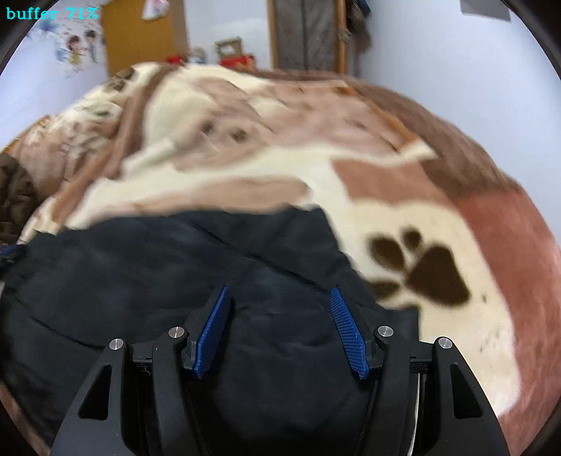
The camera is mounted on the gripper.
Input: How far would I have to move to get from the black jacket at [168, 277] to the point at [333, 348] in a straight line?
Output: 102 mm
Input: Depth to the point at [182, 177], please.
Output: The depth is 346 mm.
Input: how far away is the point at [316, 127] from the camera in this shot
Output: Its depth is about 421 mm.
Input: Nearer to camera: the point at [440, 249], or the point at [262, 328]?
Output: The point at [262, 328], I think.
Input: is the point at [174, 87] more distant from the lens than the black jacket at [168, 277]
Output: yes
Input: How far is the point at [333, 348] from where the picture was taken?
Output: 94 mm.
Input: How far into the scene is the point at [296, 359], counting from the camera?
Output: Around 91 mm.
